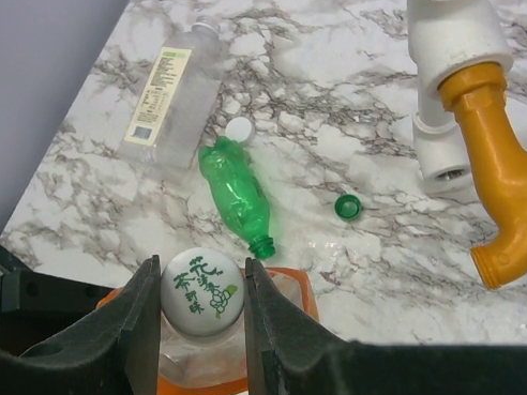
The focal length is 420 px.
Please estimate the real-world length of the slim green bottle at pixel (238, 195), taking its longest visible dimension. 156 millimeters
Estimate the slim green bottle at pixel (238, 195)'s real width, not how big it looks in the image. 58 millimeters
Does the width of the dark green cap at pixel (347, 208) exceed 55 millimeters? Return a boolean. False
Camera-wise, the orange tap at pixel (511, 193) or the small white cap at pixel (240, 131), which is closer? The orange tap
Camera-to-dark green cap at pixel (347, 208) range? 489 millimeters
Tell me the distance between the slim green bottle at pixel (238, 195) and the small white cap at pixel (240, 131). 115 millimeters
